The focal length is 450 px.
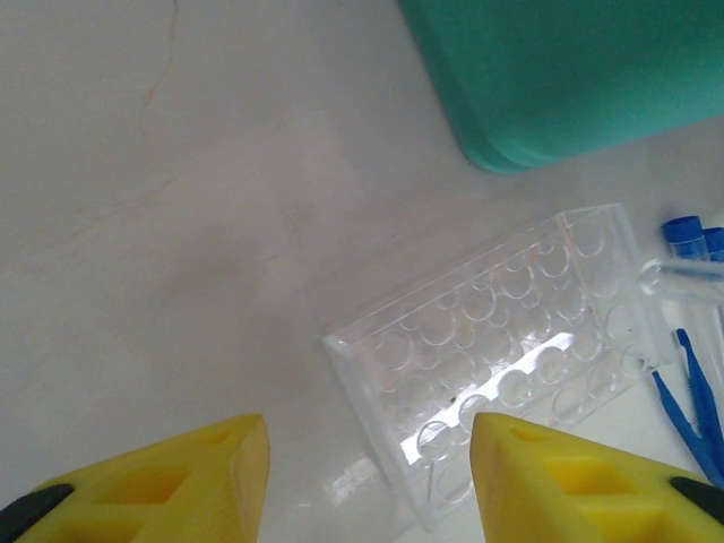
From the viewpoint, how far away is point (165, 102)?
163mm

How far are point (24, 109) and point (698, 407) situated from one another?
1.112 ft

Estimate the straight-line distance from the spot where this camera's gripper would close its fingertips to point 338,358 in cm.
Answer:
9.1

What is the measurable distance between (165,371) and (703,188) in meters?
0.286

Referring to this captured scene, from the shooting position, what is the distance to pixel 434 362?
196 millimetres

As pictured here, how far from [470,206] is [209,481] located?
0.541ft

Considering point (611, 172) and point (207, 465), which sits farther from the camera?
point (611, 172)

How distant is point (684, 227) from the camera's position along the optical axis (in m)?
0.227

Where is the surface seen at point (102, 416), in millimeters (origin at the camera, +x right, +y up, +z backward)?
(-93, -52, -158)

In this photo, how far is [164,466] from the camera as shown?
0.232 ft

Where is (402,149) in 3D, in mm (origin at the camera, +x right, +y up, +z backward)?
(17, 52, -191)

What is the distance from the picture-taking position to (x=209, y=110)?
0.168 meters

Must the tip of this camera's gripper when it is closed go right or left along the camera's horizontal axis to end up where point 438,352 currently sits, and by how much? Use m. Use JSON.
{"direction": "right", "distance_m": 0.032}

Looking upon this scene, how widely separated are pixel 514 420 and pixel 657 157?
21.4 cm

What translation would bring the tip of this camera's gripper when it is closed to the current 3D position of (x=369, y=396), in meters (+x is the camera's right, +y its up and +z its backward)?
(0.001, -0.018, -0.094)

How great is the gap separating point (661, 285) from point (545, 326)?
0.077m

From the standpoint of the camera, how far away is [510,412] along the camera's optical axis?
0.208m

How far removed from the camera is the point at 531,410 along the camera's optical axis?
0.211 metres

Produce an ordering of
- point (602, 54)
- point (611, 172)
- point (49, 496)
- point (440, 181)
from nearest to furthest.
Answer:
1. point (49, 496)
2. point (602, 54)
3. point (440, 181)
4. point (611, 172)

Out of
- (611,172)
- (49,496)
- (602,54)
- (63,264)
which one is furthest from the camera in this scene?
(611,172)

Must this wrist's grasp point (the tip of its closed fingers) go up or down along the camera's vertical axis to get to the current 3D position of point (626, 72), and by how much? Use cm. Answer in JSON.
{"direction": "up", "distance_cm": 8.7}

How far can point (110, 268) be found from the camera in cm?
15.9

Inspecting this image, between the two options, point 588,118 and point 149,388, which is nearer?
point 588,118

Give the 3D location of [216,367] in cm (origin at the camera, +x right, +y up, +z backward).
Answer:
(-5.6, -3.7, -17.0)

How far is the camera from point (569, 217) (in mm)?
217

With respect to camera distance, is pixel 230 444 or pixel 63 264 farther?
pixel 63 264

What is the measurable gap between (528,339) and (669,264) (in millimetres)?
97
